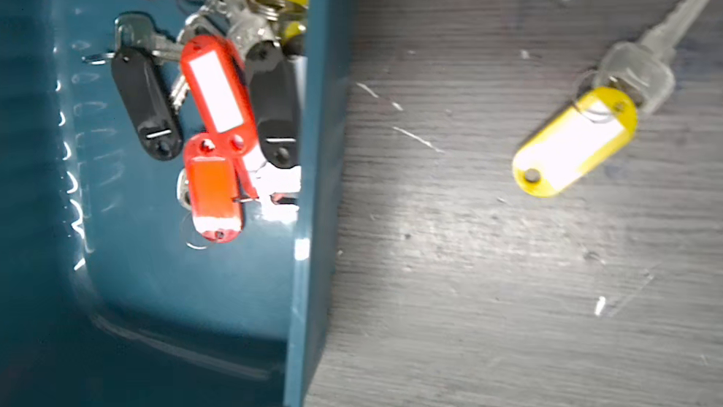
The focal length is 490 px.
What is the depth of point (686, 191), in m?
0.180
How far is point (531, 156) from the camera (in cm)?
18.6
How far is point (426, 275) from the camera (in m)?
0.216
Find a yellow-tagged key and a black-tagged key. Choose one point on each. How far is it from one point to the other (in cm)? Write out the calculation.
Yellow-tagged key: at (593, 126), depth ≈ 17.6 cm
Black-tagged key: at (135, 69), depth ≈ 20.4 cm
Difference in the image plane ≈ 18.2 cm
Depth difference = 20.4 − 17.6 = 2.8 cm
Distance = √(difference in the image plane² + depth difference²) = √(18.2² + 2.8²) = 18.4 cm
